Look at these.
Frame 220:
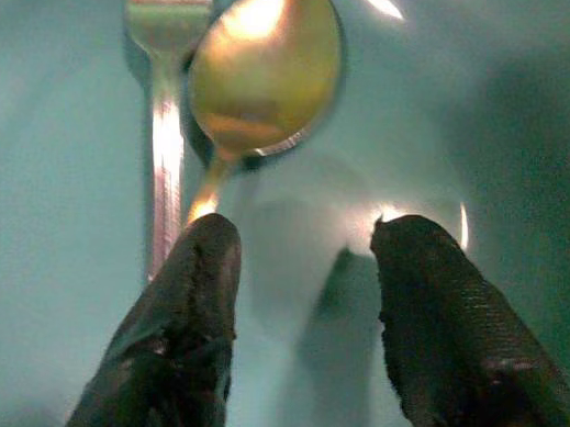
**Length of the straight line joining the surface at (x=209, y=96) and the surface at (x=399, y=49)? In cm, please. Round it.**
~5 centimeters

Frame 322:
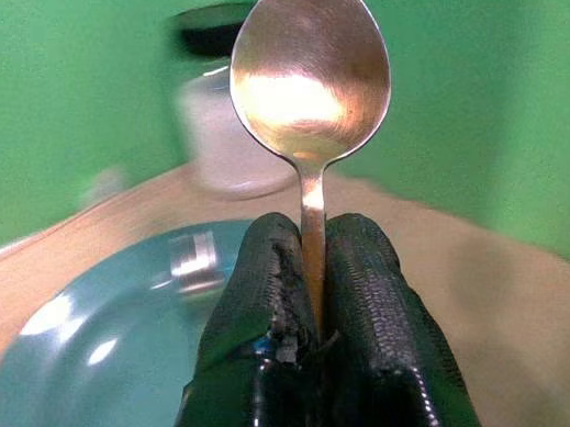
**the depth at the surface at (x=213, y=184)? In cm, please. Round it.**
Its depth is about 40 centimeters.

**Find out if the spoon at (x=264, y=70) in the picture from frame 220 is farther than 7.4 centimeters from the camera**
yes

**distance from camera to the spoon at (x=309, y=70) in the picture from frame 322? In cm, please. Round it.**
12 centimeters.

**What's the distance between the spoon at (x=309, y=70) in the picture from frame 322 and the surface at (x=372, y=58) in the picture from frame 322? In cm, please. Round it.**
Roughly 2 centimeters.

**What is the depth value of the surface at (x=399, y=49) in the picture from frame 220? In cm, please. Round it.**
I'd say 12 centimeters.

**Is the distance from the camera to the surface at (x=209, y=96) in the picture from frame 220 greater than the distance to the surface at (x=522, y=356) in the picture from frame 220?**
yes

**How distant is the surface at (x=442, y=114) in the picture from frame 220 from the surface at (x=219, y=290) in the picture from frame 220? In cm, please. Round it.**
Roughly 8 centimeters in a straight line.

